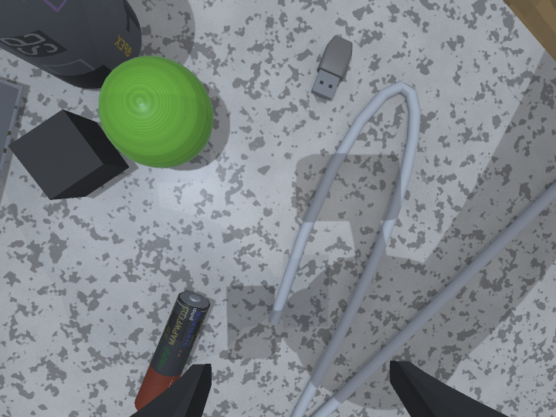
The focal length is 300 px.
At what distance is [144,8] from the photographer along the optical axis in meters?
0.161

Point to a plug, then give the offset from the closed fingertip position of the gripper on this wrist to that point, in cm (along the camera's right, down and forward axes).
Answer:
[332, 66], offset (2.1, -13.6, 5.1)

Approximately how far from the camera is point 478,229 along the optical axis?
0.187 metres

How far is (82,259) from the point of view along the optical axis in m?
0.170

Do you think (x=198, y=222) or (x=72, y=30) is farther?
(x=198, y=222)

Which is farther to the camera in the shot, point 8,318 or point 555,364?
point 555,364

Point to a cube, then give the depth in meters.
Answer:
(68, 156), 0.138 meters

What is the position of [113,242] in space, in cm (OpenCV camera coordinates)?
(-9.2, 1.9, 17.1)

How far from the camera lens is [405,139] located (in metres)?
0.178

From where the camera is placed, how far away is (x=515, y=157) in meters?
0.185

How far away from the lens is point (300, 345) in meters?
0.185

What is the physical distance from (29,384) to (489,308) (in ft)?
0.915

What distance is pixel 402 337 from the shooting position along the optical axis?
0.183 metres

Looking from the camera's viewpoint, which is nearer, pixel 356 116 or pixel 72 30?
pixel 72 30

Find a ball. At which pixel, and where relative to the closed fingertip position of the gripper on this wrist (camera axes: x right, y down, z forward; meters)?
(155, 112), offset (-0.057, -0.098, 0.008)

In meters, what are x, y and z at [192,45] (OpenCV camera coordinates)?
(-0.046, -0.088, 0.165)

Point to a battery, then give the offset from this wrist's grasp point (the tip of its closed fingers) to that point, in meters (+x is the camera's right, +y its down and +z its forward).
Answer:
(173,346), offset (-0.063, 0.012, 0.048)

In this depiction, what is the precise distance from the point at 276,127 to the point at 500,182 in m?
0.140

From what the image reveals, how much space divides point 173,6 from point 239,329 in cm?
18.3

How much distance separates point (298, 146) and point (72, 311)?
15.9 centimetres

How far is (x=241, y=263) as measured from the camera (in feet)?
0.582
